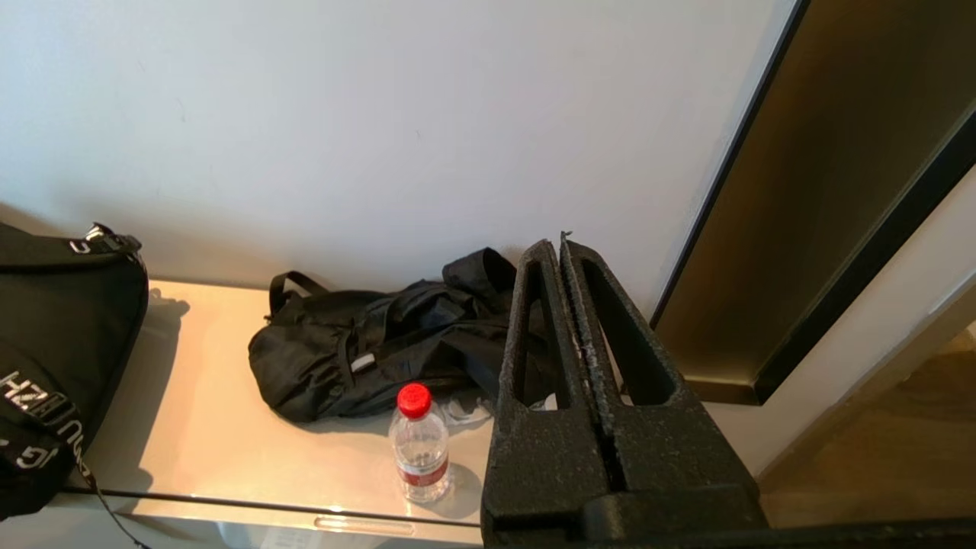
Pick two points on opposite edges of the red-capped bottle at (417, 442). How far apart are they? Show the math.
True size: about 6.0 cm
Endpoints: (393, 448), (447, 436)
Size in the image = sqrt((447 - 393)^2 + (448 - 436)^2) = 55 px
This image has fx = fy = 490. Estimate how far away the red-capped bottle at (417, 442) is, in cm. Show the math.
Depth = focal length * true size / size in the image = 490 * 6.0 / 55 = 53.5 cm
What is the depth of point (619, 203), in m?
0.73
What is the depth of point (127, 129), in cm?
68.1
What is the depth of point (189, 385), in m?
0.75
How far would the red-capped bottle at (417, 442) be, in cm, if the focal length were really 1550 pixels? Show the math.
Depth = focal length * true size / size in the image = 1550 * 6.0 / 55 = 169.1 cm
